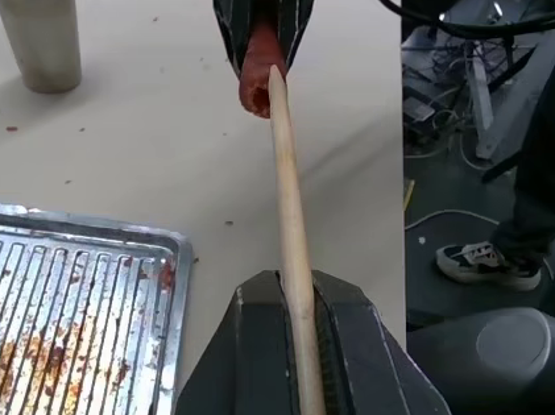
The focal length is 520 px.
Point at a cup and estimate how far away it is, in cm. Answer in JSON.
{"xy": [36, 19], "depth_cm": 35.6}
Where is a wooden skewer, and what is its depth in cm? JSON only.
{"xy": [289, 221], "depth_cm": 10.0}
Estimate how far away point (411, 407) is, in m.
0.06
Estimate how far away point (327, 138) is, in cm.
40.8
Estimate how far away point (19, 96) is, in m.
0.40
